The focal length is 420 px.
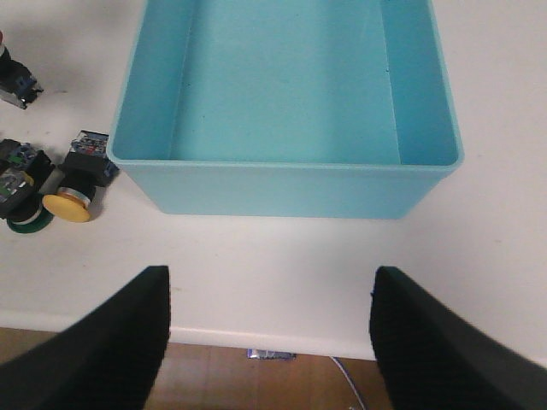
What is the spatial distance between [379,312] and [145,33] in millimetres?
306

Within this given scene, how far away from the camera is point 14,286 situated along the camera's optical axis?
0.34m

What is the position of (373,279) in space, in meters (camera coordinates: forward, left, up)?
(0.341, -0.083, -0.068)

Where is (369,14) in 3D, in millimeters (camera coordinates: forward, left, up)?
(469, -109, 199)

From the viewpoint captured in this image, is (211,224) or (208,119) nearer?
(211,224)

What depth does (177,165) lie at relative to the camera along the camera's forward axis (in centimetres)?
27.6

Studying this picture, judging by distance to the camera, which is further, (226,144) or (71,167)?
(226,144)

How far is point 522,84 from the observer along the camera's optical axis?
17.02 inches

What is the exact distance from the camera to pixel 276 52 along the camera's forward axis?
1.466ft

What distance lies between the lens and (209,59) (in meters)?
0.44

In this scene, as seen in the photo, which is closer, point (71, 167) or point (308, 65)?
point (71, 167)

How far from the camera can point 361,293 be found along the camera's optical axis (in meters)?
0.34

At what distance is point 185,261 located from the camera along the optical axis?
0.35 m

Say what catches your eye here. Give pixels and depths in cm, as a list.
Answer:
- tipped yellow button [68,207]: 34.3 cm
- box [285,184]: 30.0 cm

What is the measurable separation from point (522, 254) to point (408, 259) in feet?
0.31

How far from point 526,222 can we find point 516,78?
16.3 cm

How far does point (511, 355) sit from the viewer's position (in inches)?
2.91
